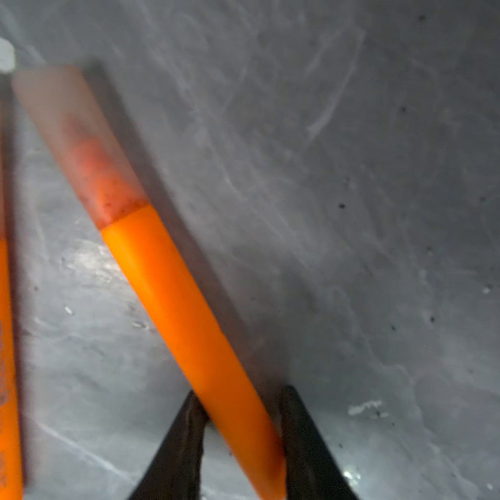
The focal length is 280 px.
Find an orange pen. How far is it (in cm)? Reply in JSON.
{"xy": [53, 91], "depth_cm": 7.0}
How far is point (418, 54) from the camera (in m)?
0.071
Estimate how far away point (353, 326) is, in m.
0.089
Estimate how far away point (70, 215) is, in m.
0.081
